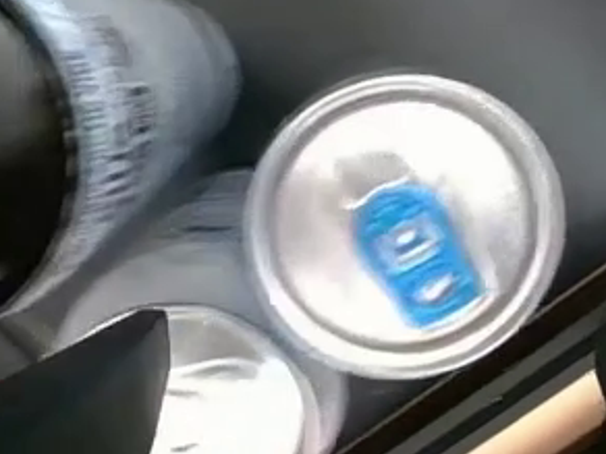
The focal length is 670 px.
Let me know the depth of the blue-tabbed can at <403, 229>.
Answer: 11.6 centimetres
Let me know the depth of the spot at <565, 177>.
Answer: 24.8 centimetres
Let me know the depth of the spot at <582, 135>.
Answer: 24.3 centimetres
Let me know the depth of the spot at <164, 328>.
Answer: 10.6 centimetres
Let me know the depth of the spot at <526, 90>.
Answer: 24.0 centimetres
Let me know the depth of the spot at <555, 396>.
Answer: 25.9 centimetres
